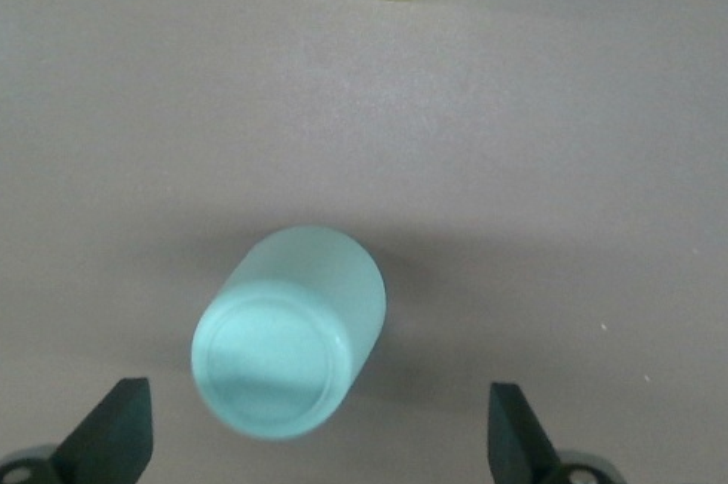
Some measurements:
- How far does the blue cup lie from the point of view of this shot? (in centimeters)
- 19.3 centimetres
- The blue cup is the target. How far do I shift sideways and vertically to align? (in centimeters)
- left: 1.5 centimetres / up: 0.6 centimetres
